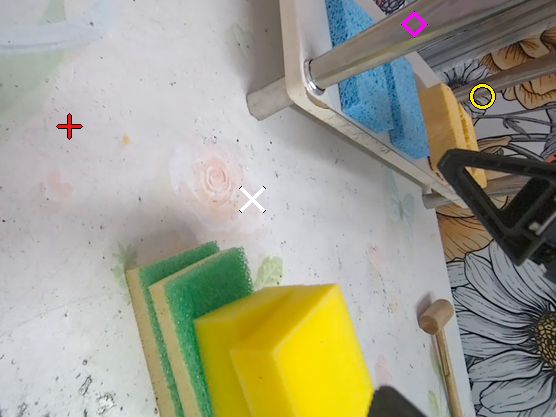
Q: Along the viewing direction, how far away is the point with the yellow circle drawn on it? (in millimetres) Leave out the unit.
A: 835
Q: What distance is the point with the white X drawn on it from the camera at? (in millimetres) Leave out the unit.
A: 342
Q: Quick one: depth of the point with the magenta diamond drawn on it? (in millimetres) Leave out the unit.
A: 281
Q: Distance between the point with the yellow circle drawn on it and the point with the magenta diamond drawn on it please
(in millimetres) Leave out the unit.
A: 629
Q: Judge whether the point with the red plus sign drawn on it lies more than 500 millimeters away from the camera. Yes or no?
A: No.
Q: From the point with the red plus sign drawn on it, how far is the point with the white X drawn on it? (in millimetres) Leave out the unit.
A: 172
